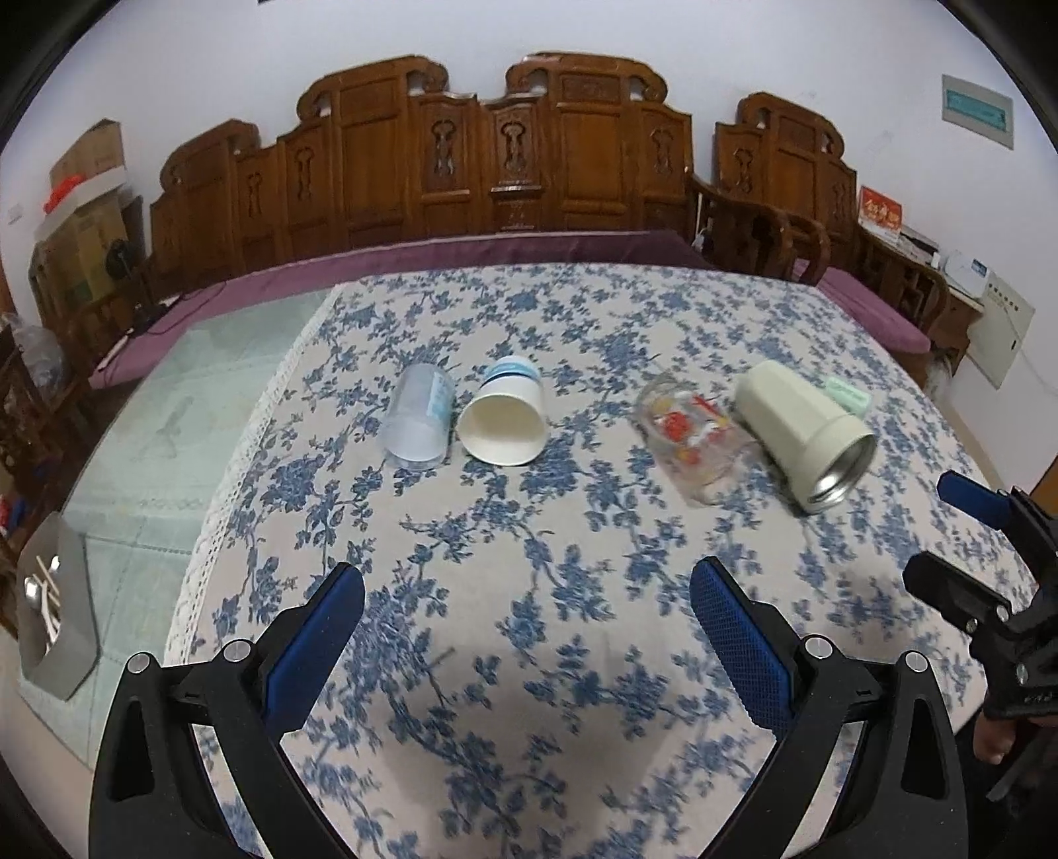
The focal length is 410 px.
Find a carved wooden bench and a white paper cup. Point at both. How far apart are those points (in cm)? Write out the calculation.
Carved wooden bench: pixel (496, 165), depth ≈ 105.1 cm
White paper cup: pixel (504, 419), depth ≈ 32.0 cm
Gap in the image plane ≈ 87.3 cm
Depth gap = 105.1 − 32.0 = 73.1 cm
Distance = √(gap in the image plane² + depth gap²) = √(87.3² + 73.1²) = 113.9 cm
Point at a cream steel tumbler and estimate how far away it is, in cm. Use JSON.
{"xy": [804, 433], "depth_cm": 27.3}
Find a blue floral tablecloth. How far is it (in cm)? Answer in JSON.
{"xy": [529, 661], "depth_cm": 22.8}
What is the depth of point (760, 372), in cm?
33.4
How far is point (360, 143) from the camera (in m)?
0.959
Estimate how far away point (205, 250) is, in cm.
105.4
